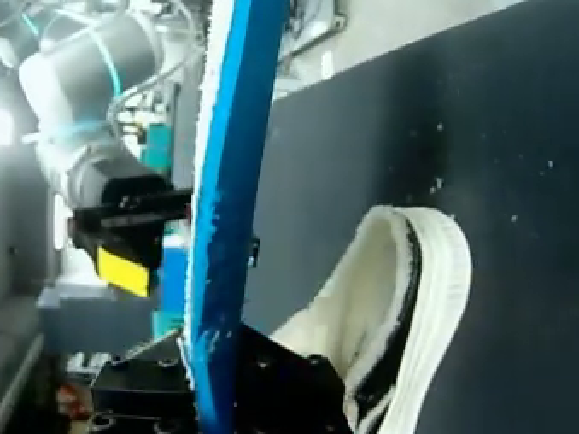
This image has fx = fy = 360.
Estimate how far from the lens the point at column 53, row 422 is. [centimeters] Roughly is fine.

About 353 centimeters

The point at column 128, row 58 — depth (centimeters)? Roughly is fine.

About 36 centimeters

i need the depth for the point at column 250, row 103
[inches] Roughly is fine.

About 2 inches

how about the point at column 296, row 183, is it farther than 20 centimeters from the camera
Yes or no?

Yes

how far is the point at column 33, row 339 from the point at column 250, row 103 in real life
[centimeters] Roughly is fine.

About 549 centimeters

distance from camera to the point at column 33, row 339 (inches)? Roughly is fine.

About 154 inches

